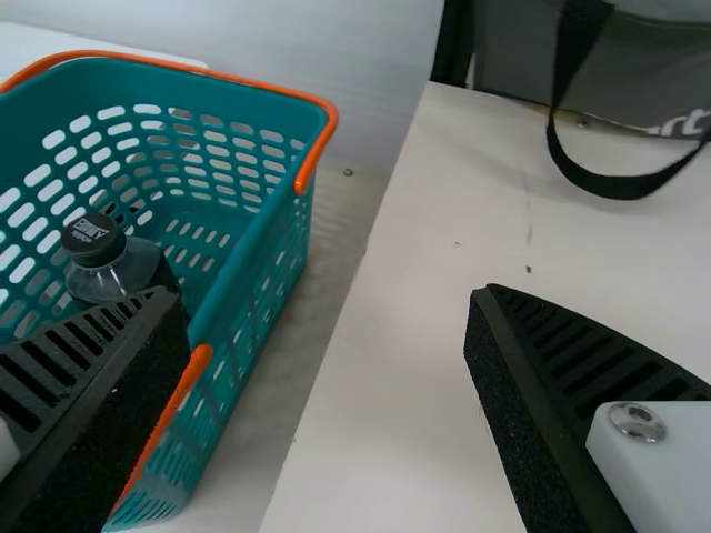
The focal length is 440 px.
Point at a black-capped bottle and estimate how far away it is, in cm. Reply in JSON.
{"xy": [117, 271], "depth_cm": 33.0}
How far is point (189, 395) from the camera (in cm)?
26.5
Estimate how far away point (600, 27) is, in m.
0.253
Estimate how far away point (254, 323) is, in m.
0.356
